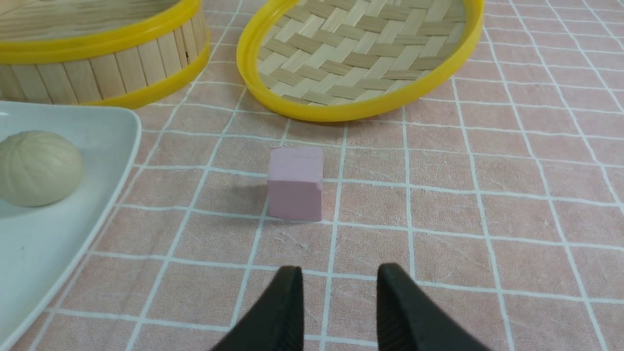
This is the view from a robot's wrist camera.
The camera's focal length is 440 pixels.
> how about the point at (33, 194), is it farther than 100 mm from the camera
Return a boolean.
true
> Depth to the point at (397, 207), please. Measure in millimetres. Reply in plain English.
The distance from the camera to the point at (397, 207) comes out to 300 mm.
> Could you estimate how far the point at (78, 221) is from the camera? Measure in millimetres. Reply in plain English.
In this image, the depth of the point at (78, 221) is roughly 280 mm.
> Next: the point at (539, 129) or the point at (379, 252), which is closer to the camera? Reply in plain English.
For the point at (539, 129) versus the point at (379, 252), closer to the camera is the point at (379, 252).
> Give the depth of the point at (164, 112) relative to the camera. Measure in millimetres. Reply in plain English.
The camera sees the point at (164, 112) at a depth of 378 mm.
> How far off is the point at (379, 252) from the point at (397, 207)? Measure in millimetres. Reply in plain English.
A string stretched from the point at (397, 207) to the point at (379, 252) would measure 42 mm.
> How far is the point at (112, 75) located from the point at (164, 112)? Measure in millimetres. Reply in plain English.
The segment joining the point at (112, 75) and the point at (164, 112) has a length of 48 mm.
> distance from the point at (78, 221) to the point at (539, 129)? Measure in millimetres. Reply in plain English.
A straight line from the point at (78, 221) to the point at (539, 129) would be 350 mm long.
